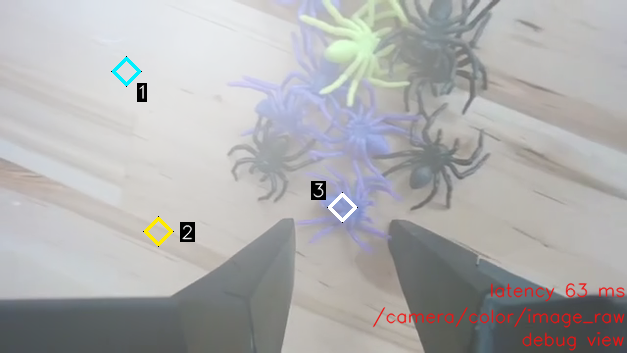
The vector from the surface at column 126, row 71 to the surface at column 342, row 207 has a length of 0.090 metres.
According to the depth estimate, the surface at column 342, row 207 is 0.111 metres from the camera.
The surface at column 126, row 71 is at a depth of 0.112 metres.
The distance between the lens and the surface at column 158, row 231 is 0.129 metres.
